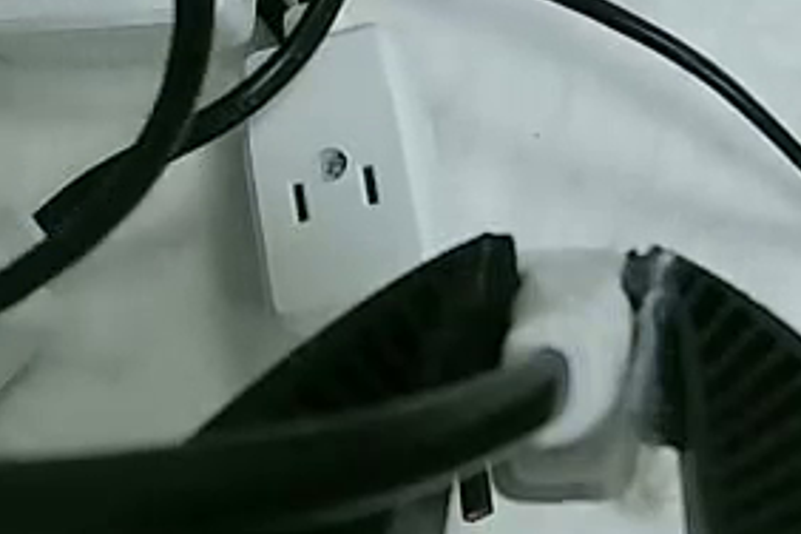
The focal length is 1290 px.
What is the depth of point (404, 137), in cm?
21.5
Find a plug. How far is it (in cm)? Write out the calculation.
Location: (333, 174)
Edges: (251, 185), (414, 159)
Apparent size = sqrt((414 - 251)^2 + (185 - 159)^2) = 165 px
True size: about 2.8 cm
Depth = focal length * true size / apparent size = 1290 * 2.8 / 165 = 21.9 cm
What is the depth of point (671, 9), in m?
0.247
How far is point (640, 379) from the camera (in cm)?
12.6
